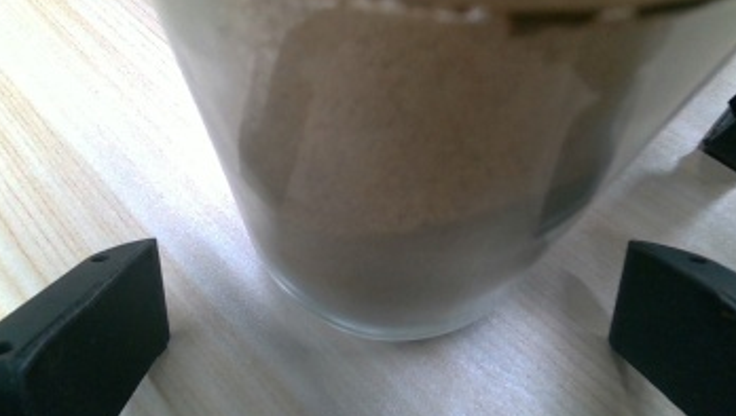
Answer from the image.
In this picture, how far from the camera is the jar seen at (407, 184)? Report lengths in inches. Number only.
2.5
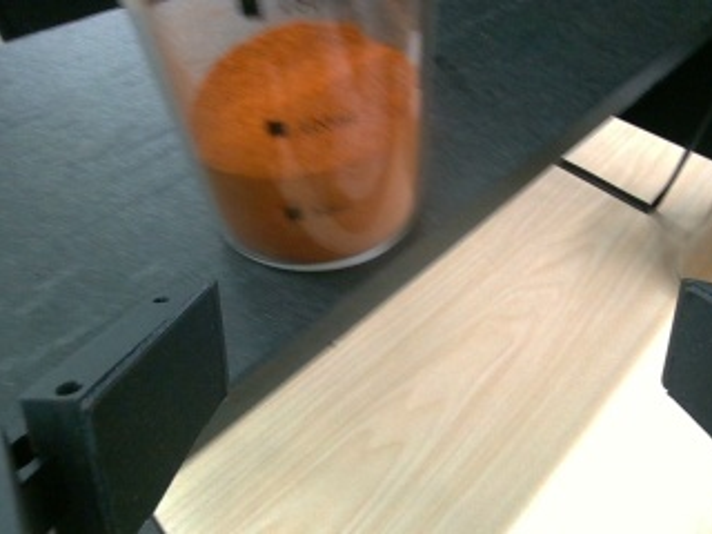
In this picture, how far from the camera is the spot at pixel (216, 506)? Report lengths in inches. Number only.
10.5
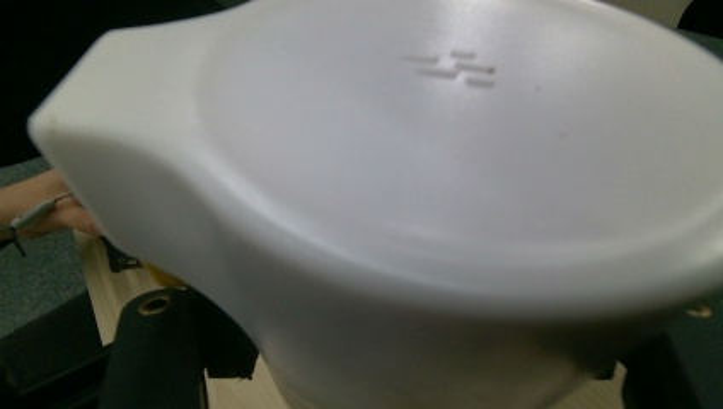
In this picture, how far from the camera is the spot at pixel (106, 261)? Report lengths in inches. Number only.
13.9
